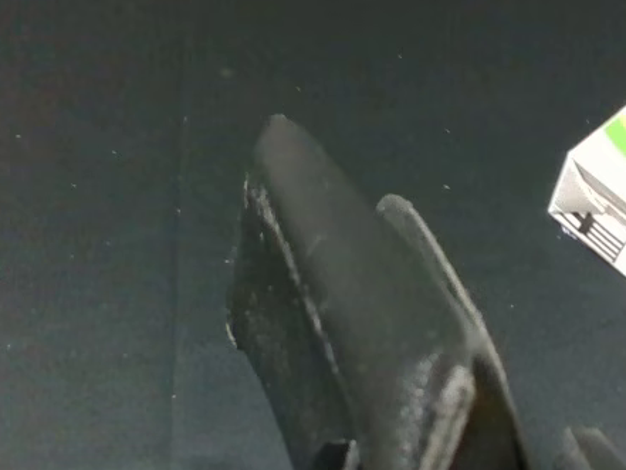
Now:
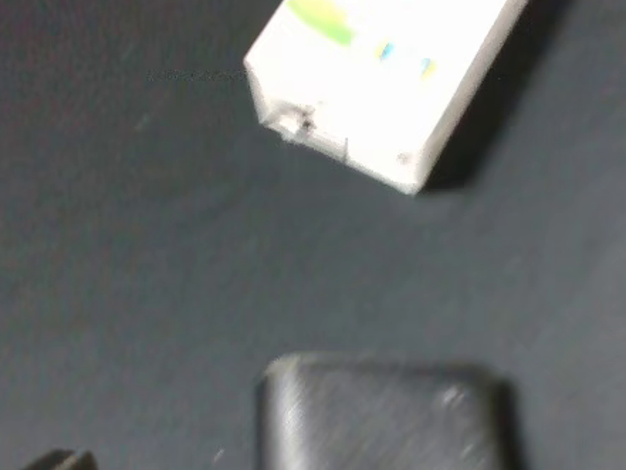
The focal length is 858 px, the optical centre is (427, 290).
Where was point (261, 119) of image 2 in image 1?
[552, 209]
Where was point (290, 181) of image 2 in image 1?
[558, 266]
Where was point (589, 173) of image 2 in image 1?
out of view
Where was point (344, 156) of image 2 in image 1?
[614, 257]
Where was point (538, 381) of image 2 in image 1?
out of view
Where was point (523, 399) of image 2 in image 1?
out of view
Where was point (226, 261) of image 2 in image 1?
[491, 312]
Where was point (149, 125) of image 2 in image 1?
[455, 191]
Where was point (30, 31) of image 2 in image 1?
[381, 98]
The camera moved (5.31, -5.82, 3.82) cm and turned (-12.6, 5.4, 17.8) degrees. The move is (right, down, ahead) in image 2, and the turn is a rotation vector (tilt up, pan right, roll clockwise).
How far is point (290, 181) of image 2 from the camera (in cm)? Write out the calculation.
Match in image 1: (558, 266)
Lens distortion: small
Without the rotation = (558, 266) rotated by (12.6, -5.4, -17.8) degrees = (437, 49)
Disparity in x = 437 − 290 = 147 px
Pixels from centre = 437 − 427 = 10 px
Depth = (focal length × move right − pixels from centre × move ahead) / disparity = (858 × 5.31 − 10 × 3.82) / 147 = (4555.98 − 38.2) / 147 = 4517.78 / 147 = 30.7 cm
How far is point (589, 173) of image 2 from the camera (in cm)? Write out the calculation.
Match in image 1: out of view, so can't triangulate
Estimated depth ≈ 31.2 cm
